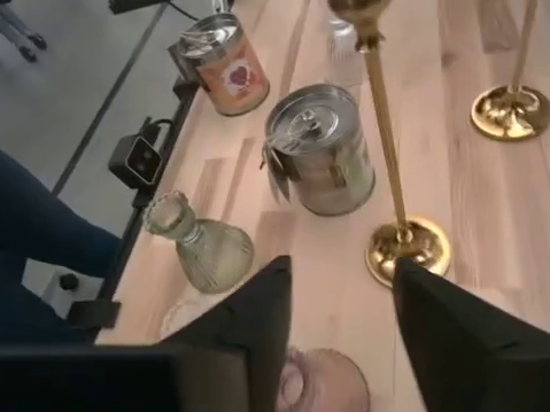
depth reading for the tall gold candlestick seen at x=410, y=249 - 297 mm
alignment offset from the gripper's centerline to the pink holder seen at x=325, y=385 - right by 1 mm, down by 151 mm
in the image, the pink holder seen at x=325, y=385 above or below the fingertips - below
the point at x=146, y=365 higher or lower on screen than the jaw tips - lower
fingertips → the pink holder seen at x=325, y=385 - 183 mm
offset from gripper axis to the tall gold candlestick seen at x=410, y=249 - right by 70 mm, down by 79 mm
